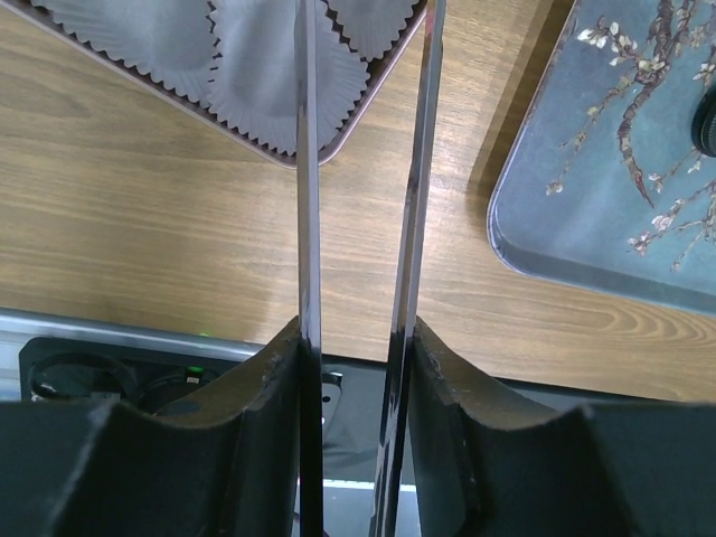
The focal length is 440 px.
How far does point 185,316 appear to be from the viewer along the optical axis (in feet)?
0.895

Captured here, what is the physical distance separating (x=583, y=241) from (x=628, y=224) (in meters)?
0.031

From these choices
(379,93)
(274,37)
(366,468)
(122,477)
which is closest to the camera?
(122,477)

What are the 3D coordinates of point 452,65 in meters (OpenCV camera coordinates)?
(0.047, -0.107, 0.225)

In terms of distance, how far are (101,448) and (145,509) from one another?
12 mm

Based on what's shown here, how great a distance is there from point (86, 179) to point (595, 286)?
310 millimetres

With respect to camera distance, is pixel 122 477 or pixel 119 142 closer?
pixel 122 477

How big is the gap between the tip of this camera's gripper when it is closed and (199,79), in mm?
122

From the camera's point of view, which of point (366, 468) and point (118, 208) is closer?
point (118, 208)

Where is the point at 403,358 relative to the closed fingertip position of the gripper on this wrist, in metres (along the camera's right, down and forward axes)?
(0.013, 0.006, -0.031)

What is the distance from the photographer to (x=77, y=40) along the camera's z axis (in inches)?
6.51

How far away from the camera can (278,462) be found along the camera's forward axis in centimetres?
9.0

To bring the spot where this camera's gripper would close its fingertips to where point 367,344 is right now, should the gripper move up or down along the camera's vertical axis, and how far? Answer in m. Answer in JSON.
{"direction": "down", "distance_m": 0.033}

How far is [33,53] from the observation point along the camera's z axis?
0.643 feet

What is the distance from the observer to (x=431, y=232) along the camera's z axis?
27.0cm

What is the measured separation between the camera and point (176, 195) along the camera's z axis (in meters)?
0.236

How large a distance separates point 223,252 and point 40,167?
3.88 inches

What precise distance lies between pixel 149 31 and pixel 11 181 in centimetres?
11.4

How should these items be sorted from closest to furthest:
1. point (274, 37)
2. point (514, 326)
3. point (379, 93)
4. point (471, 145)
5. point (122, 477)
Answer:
point (122, 477), point (274, 37), point (379, 93), point (471, 145), point (514, 326)

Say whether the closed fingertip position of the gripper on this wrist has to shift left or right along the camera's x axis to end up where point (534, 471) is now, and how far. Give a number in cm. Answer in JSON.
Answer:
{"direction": "right", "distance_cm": 1.9}

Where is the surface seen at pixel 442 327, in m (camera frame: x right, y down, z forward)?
(0.057, 0.039, 0.308)

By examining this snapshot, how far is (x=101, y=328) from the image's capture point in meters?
0.267

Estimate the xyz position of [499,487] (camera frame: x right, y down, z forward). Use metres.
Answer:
(0.017, 0.027, 0.054)

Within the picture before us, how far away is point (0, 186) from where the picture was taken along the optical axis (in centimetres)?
22.0

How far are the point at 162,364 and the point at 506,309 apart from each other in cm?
23.5

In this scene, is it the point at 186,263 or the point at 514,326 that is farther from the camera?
the point at 514,326

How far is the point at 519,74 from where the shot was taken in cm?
23.3
